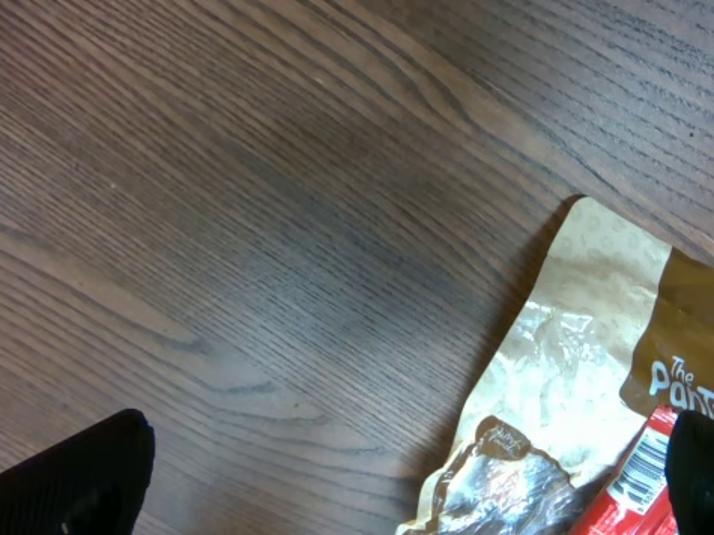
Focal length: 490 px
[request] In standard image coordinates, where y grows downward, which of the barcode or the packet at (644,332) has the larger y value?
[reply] the barcode
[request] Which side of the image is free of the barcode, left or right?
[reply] left
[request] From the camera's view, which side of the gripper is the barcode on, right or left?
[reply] right
